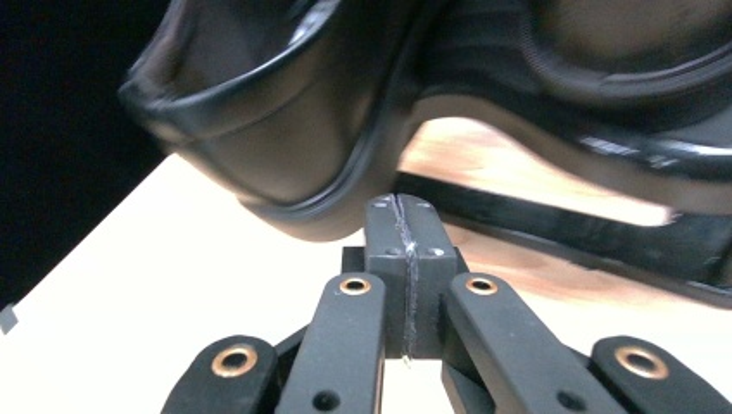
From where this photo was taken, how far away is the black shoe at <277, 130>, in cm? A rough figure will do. 13 cm.
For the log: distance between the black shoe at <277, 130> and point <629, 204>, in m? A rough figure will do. 0.22 m.
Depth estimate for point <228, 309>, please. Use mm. 298 mm.
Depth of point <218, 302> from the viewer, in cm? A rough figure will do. 31 cm.
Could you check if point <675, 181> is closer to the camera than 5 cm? No.
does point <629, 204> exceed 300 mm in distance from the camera No.
